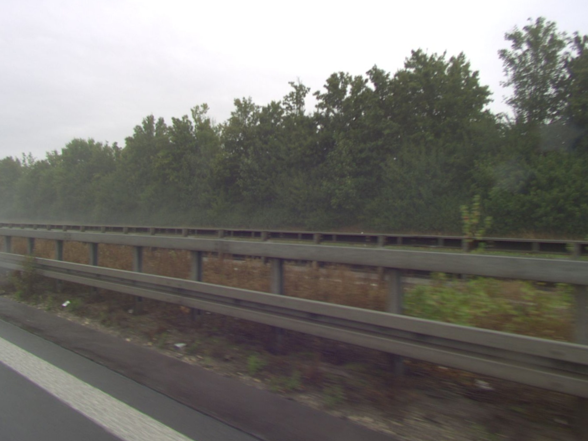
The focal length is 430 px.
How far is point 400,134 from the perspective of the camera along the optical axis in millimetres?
32033

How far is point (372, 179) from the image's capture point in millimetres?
32405

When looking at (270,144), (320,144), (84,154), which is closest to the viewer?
(320,144)

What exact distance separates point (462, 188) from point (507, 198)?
4.08m

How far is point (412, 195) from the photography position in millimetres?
29636

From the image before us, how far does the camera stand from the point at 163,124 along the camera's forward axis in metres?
55.7

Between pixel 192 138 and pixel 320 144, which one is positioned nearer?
pixel 320 144

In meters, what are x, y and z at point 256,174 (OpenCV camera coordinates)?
(-3.43, -4.14, 39.57)

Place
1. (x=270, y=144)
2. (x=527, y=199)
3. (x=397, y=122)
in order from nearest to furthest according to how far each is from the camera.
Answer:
(x=527, y=199) < (x=397, y=122) < (x=270, y=144)

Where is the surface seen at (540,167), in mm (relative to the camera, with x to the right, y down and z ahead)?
(13636, -2892, 25010)

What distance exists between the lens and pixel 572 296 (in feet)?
11.5

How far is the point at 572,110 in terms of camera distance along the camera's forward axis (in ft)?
81.7

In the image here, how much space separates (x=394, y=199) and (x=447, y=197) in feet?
11.0

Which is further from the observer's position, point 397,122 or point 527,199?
point 397,122

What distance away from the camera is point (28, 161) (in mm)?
75093

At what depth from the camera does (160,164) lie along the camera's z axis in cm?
4751

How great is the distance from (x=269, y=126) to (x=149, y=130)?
1942 cm

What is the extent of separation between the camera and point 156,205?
48.8 metres

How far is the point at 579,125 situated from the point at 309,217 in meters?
18.1

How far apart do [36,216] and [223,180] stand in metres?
42.7

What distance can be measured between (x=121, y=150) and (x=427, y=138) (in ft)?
156

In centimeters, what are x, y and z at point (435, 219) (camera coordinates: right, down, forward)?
(909, -9, 2876)

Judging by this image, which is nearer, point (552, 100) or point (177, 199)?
point (552, 100)
